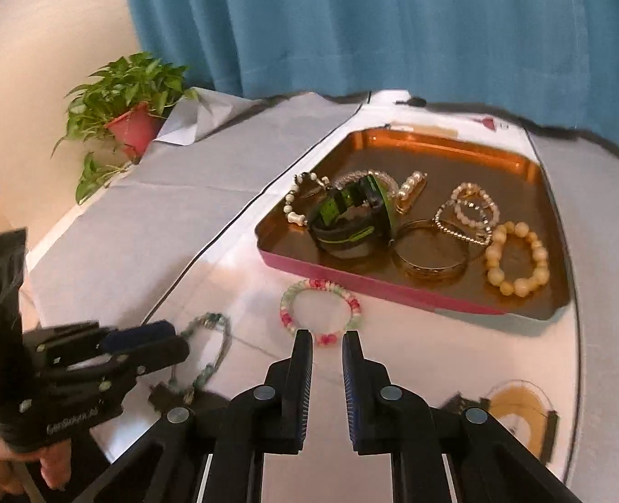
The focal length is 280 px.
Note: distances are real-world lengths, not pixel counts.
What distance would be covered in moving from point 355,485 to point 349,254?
16.0 centimetres

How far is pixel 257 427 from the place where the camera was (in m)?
0.062

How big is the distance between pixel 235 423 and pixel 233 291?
0.161 m

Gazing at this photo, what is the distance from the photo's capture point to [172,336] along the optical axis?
0.532 feet

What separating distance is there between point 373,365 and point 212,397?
0.118 meters

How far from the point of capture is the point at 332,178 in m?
0.315

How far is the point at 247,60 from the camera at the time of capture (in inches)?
21.23

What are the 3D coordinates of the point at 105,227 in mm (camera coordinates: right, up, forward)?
(-345, 44, 383)

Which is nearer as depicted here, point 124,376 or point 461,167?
point 124,376

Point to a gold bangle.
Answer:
(429, 271)

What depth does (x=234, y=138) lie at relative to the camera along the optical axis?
1.708 ft

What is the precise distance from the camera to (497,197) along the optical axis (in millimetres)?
238

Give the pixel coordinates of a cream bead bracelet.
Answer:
(496, 275)

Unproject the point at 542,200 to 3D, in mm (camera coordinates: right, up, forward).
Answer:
(236, 56, 210)

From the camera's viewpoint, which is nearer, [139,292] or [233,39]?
[139,292]

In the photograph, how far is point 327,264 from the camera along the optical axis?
218 millimetres

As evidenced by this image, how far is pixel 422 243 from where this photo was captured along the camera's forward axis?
0.207m

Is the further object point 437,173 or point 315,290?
point 437,173

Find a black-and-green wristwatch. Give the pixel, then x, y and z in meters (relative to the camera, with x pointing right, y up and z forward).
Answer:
[347, 225], at (0.028, 0.019, 0.207)

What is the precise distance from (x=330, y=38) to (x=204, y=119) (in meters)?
0.333
